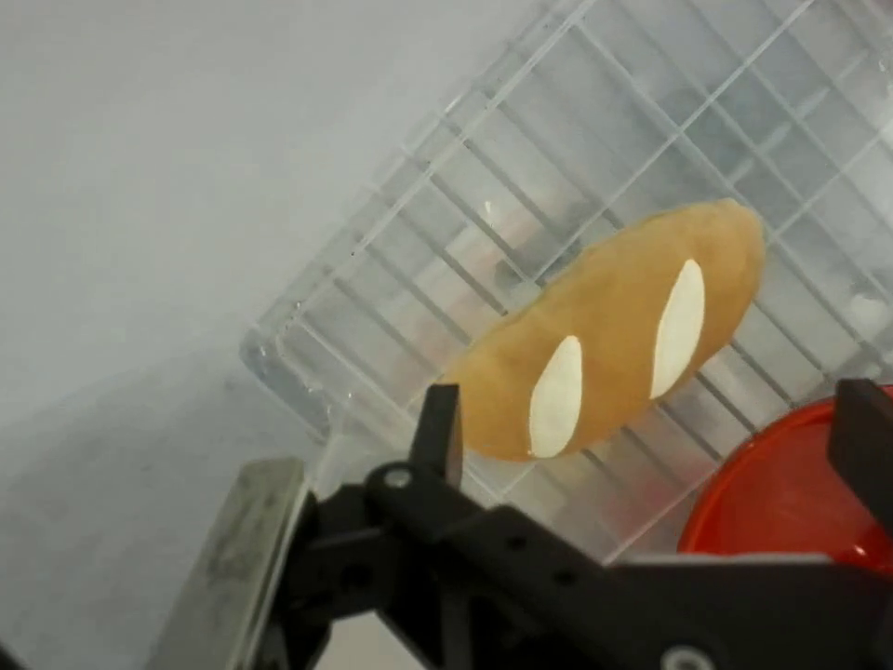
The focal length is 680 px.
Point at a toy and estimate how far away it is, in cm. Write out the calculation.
Position in the image: (617, 335)
Endpoints: (472, 450), (756, 215)
Apparent span = √((756 − 472)² + (450 − 215)²) = 369 px
Actual span ≈ 13.7 cm
Distance from the camera = focal length × actual span / apparent span = 680 × 13.7 / 369 = 25.2 cm
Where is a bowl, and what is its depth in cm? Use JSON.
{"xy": [784, 494], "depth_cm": 29.6}
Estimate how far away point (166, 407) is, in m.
0.306
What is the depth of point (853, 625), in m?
0.084
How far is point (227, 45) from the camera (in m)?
0.270
